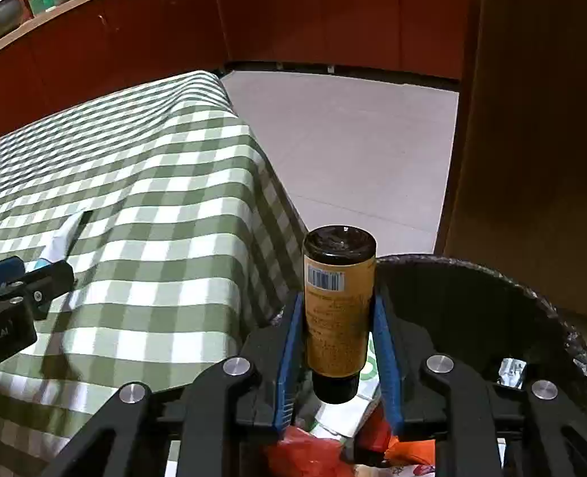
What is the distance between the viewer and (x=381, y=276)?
0.753ft

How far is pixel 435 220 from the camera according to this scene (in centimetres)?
96.2

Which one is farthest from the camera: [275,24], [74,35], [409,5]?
[275,24]

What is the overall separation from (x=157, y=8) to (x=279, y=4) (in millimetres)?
628

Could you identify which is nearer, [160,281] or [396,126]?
[160,281]

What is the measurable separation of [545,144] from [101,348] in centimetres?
55.3

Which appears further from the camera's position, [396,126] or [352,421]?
[396,126]

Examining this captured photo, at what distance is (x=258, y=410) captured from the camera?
0.237ft

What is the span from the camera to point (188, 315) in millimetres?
152

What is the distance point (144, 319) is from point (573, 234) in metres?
0.640

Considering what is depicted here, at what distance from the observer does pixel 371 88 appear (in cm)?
155.5

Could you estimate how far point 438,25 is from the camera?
4.005 ft

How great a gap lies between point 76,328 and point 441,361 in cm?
16.6

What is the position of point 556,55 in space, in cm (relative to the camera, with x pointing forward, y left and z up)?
(29.8, -32.6, 22.9)

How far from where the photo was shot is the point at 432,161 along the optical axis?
1.133 meters

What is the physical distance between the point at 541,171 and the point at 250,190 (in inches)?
18.19

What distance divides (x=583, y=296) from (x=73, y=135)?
37.45 inches

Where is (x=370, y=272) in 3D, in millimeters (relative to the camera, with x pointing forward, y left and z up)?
(106, -24, -11)

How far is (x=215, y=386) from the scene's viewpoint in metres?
0.075

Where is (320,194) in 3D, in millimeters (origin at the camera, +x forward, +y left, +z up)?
(1118, -86, 142)

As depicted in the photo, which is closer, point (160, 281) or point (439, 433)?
point (439, 433)

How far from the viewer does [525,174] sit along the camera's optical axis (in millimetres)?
449

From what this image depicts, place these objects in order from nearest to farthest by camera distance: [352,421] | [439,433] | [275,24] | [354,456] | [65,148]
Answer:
[439,433], [352,421], [354,456], [65,148], [275,24]
